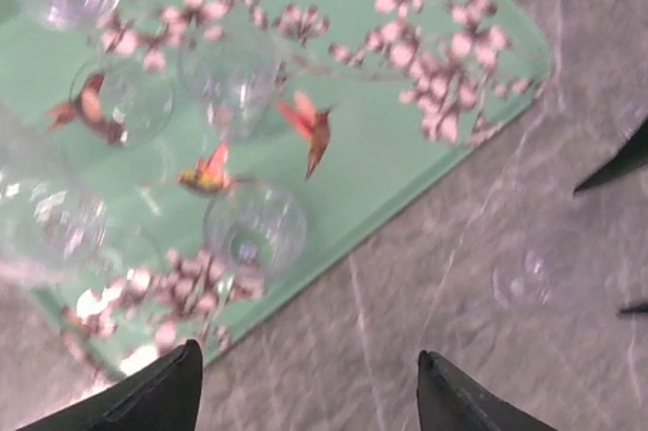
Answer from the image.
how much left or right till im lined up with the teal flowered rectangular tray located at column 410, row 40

6.7 centimetres right

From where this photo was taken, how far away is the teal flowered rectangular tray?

~46.5 centimetres

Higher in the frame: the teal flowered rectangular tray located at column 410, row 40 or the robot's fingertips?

the teal flowered rectangular tray located at column 410, row 40

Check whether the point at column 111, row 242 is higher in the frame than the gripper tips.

yes

